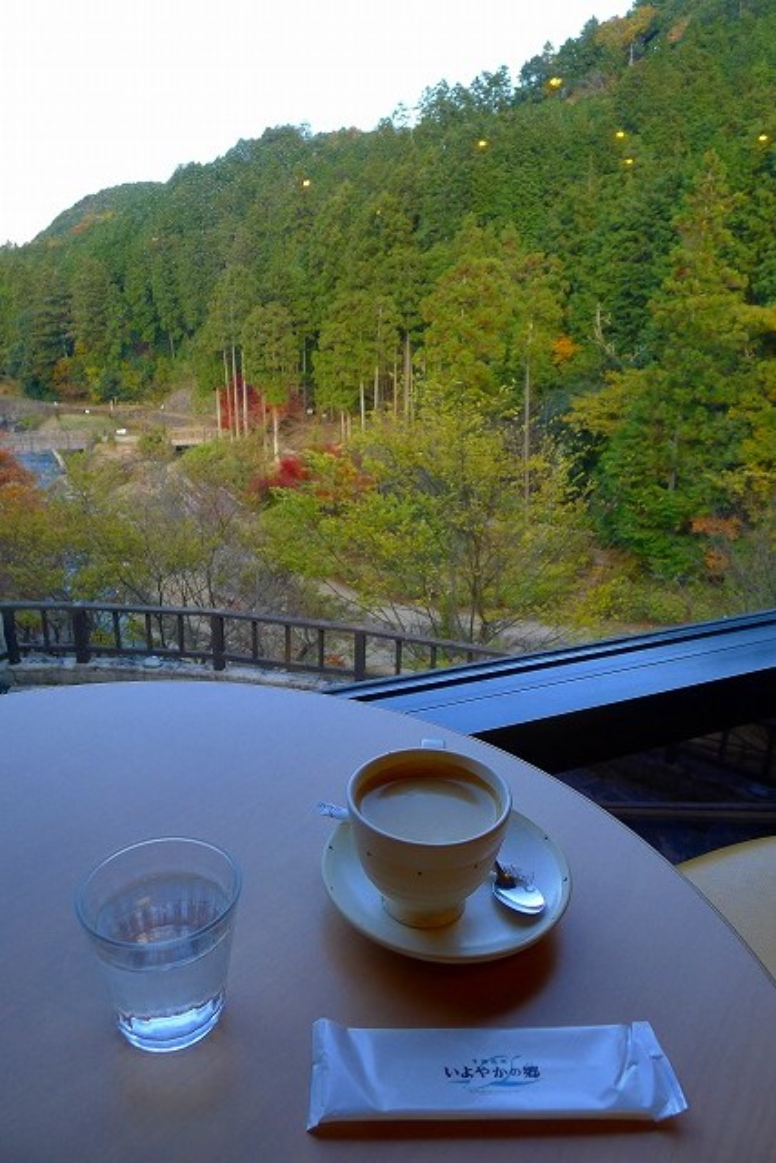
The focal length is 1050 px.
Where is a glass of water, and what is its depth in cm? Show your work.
Location: (164, 936)
Endpoints: (162, 838), (166, 1051)
Size in the image = √((166 - 162)² + (1051 - 838)²) = 213 px
Physical size ≈ 10.6 cm
Depth = focal length × physical size / size in the image = 1050 × 10.6 / 213 = 52.3 cm
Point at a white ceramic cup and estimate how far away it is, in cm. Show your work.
Location: (427, 829)
Endpoints: (426, 747), (427, 927)
Size in the image = √((427 - 426)² + (927 - 747)²) = 180 px
Physical size ≈ 9.6 cm
Depth = focal length × physical size / size in the image = 1050 × 9.6 / 180 = 56.0 cm
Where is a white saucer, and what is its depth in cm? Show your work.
Location: (478, 911)
Endpoints: (335, 904), (567, 898)
Size in the image = √((567 - 335)² + (904 - 898)²) = 232 px
Physical size ≈ 12.4 cm
Depth = focal length × physical size / size in the image = 1050 × 12.4 / 232 = 56.1 cm
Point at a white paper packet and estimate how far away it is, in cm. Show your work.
Location: (489, 1073)
Endpoints: (315, 1073), (675, 1076)
Size in the image = √((675 - 315)² + (1076 - 1073)²) = 360 px
Physical size ≈ 16.4 cm
Depth = focal length × physical size / size in the image = 1050 × 16.4 / 360 = 47.8 cm
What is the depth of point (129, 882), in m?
0.553
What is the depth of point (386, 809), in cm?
57.0
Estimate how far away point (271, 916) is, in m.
0.567
